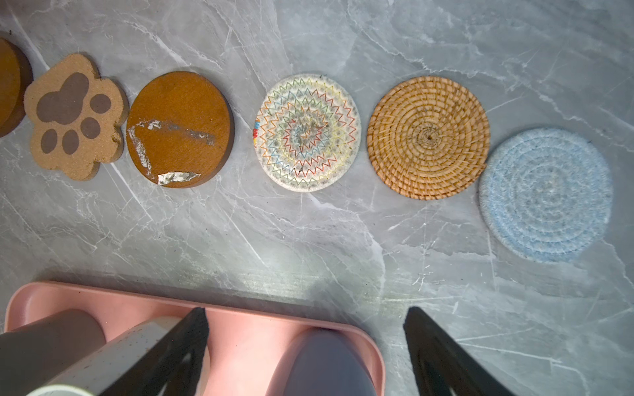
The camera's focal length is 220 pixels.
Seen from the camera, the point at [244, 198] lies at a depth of 22 centimetres.
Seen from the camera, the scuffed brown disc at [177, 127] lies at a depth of 22 centimetres.
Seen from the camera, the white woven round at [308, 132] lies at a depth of 21 centimetres.
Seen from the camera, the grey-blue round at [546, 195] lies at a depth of 19 centimetres.
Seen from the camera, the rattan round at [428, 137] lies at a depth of 20 centimetres.
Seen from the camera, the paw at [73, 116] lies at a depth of 24 centimetres.
